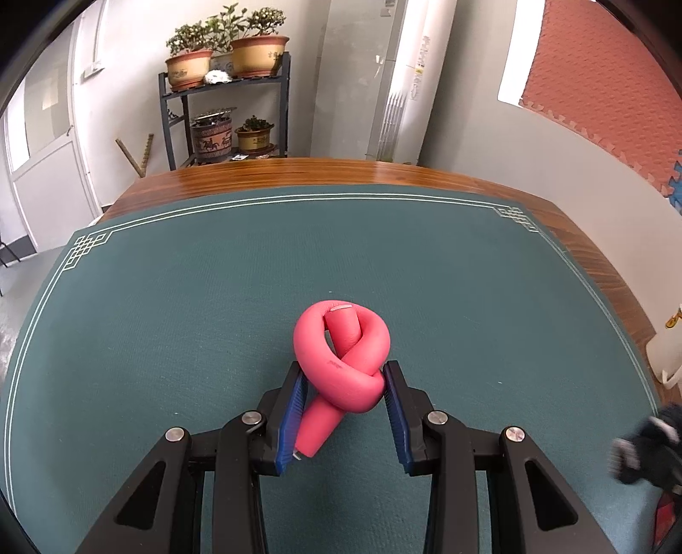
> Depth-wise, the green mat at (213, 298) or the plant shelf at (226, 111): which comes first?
the green mat
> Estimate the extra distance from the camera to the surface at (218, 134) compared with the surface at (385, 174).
53.8 centimetres
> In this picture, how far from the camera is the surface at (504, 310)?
20.2 centimetres
